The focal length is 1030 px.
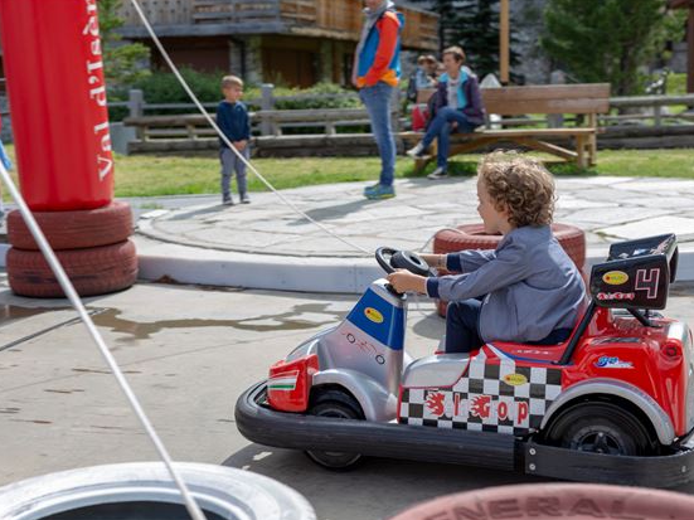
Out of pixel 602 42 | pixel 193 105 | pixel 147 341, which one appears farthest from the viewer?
pixel 602 42

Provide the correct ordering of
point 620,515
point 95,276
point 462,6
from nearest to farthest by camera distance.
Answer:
point 620,515 → point 95,276 → point 462,6

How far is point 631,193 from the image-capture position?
9802mm

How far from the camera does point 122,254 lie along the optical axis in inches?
281

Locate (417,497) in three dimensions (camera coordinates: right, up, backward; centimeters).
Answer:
(24, -82, -355)

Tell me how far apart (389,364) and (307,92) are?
1910 cm

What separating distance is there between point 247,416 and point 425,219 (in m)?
4.85

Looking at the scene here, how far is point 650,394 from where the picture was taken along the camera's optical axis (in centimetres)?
337

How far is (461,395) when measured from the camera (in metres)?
3.61

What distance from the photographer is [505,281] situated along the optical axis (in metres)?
3.70

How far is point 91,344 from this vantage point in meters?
5.78

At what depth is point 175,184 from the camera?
43.5 feet

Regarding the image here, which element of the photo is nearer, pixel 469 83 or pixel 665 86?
pixel 469 83

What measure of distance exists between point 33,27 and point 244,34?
23.8 m

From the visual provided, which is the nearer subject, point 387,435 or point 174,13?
point 387,435

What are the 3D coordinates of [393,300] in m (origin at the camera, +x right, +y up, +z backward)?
(0.18, -0.15, -3.88)

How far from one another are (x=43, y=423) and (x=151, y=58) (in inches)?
1098

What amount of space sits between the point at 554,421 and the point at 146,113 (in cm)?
2095

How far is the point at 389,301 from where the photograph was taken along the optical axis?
3878mm

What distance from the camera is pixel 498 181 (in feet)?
12.4

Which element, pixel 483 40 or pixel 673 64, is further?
pixel 673 64

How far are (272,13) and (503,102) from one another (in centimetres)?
1646

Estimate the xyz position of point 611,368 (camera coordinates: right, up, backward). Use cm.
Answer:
(87, -36, -341)
